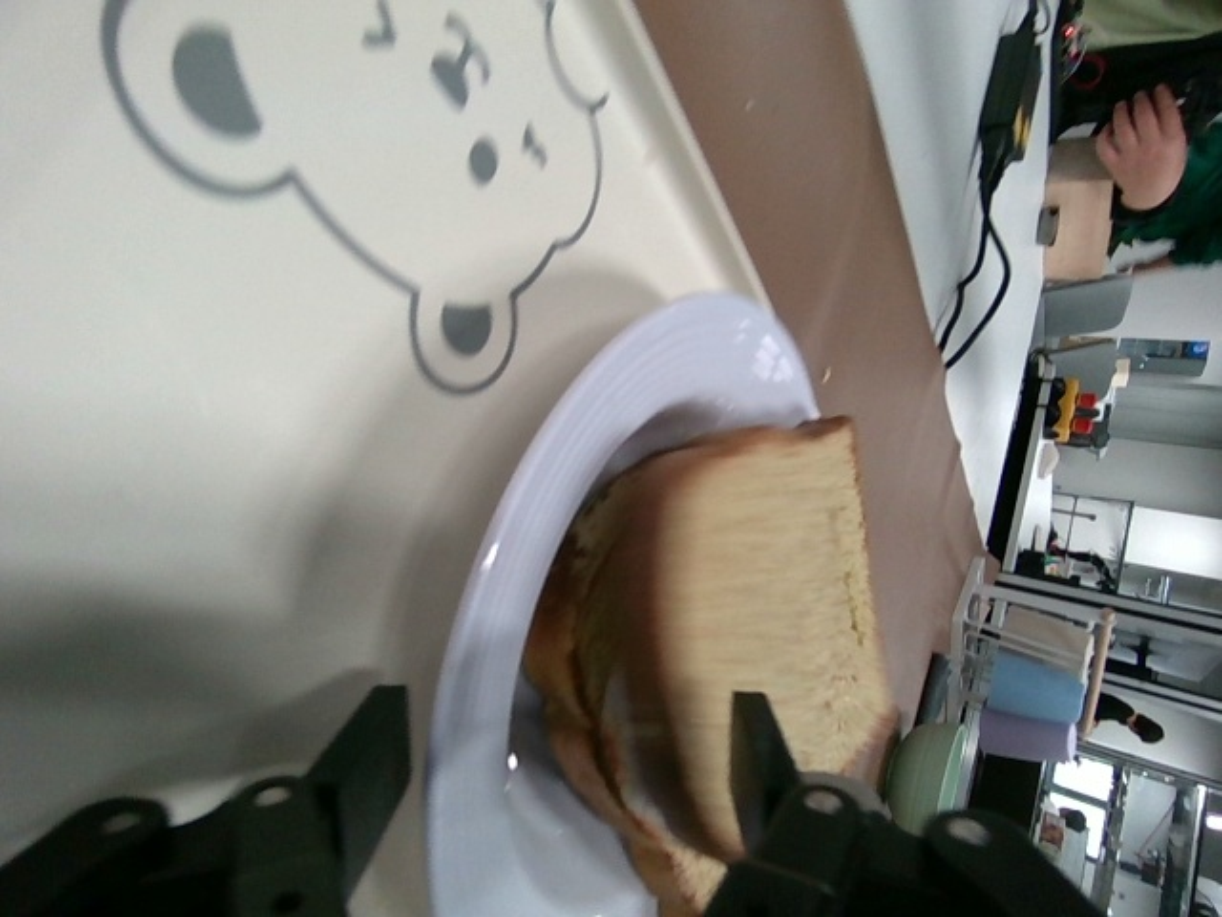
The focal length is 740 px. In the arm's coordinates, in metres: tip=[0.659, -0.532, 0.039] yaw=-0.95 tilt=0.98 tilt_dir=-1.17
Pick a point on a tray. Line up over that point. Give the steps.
Tray: pixel (230, 381)
Spot straight below the gripper: (433, 687)
Error right in the image ≈ -0.040 m
Error up in the image ≈ 0.085 m
Image right, in the arm's axes = (cos(yaw), sin(yaw)) = (cos(-0.95), sin(-0.95)) = (0.582, -0.813)
Image up, in the arm's axes = (-sin(yaw), cos(yaw)) = (0.813, 0.582)
Move = error right × image right + error up × image up = -0.040 × (0.582, -0.813) + 0.085 × (0.813, 0.582) = (0.046, 0.082) m
New position = tip + move = (0.659, -0.532) + (0.046, 0.082) = (0.705, -0.450) m
Distance to move = √(0.046² + 0.082²) = 0.094 m
Lined up before moving (within 0.02 m)? 0.094 ≥ 0.02, so no
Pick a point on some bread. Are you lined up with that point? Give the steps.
Bread: pixel (743, 574)
Spot straight below the gripper: (433, 687)
Error right in the image ≈ 0.068 m
Error up in the image ≈ 0.019 m
Image right, in the arm's axes = (cos(yaw), sin(yaw)) = (cos(-0.95), sin(-0.95)) = (0.582, -0.813)
Image up, in the arm's axes = (-sin(yaw), cos(yaw)) = (0.813, 0.582)
Move = error right × image right + error up × image up = 0.068 × (0.582, -0.813) + 0.019 × (0.813, 0.582) = (0.055, -0.044) m
New position = tip + move = (0.659, -0.532) + (0.055, -0.044) = (0.714, -0.576) m
Distance to move = √(0.055² + (-0.044)²) = 0.070 m
Lined up (within 0.02 m)? 0.070 ≥ 0.02, so no
